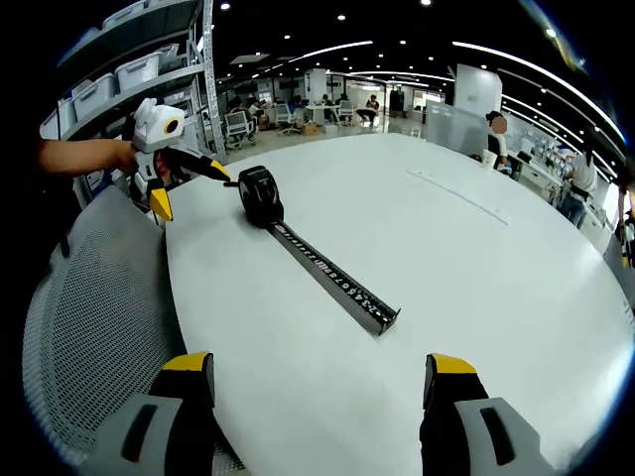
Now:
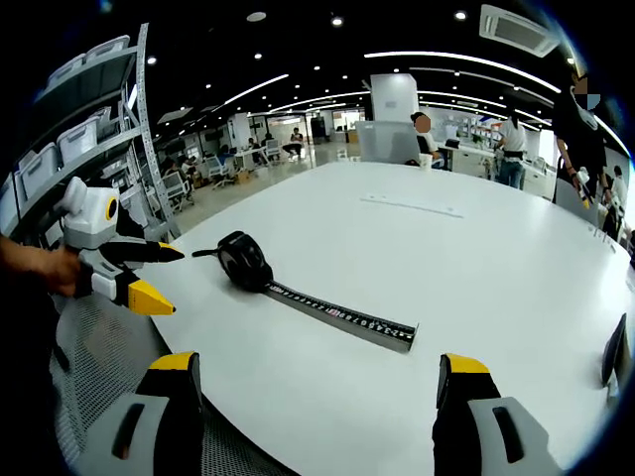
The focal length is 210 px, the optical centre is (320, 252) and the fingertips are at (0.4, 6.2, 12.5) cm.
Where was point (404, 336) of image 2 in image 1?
[381, 317]
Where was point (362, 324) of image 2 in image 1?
[343, 287]
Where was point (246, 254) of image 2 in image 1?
[259, 187]
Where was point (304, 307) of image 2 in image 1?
[297, 252]
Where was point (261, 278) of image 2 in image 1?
[270, 214]
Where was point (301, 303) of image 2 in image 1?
[296, 248]
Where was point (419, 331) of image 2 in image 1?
[398, 317]
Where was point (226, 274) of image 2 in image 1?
[243, 205]
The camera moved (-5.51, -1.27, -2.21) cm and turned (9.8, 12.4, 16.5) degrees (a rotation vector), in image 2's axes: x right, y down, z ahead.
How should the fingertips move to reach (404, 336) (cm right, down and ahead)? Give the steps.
Same point in image 1: (381, 317)
Lens distortion: too large to triangulate
Estimated depth ≈ 20.0 cm
Right of the camera ≈ 9.1 cm
Down from the camera ≈ 9.0 cm
From the fingertips = (right, down, depth) - fingertips = (9.1, 9.0, 20.0) - (0.4, 6.2, 12.5) = (8.7, 2.8, 7.5) cm
Would the fingertips close on that exact spot? no
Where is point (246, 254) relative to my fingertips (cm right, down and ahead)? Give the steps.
Same point in image 1: (259, 187)
Lens distortion: small
Without the rotation = (259, 187) rotated by (-9.8, -12.4, -16.5) degrees = (196, 248)
Parallax in x = 196 - 246 = -50 px
Pixels from centre = 196 - 320 = -124 px
Depth = (focal length × move right - pixels from centre × move ahead) / parallax = (210 × (-5.51) - (-124) × (-2.21)) / (-50) = (-1157.1 - 274.04) / (-50) = -1431.14 / (-50) = 28.6 cm
Right of the camera ≈ -10.5 cm
Down from the camera ≈ 0.2 cm
From the fingertips = (right, down, depth) - fingertips = (-10.5, 0.2, 28.6) - (0.4, 6.2, 12.5) = (-10.9, -6.0, 16.1) cm
Would the fingertips close on that exact spot? no
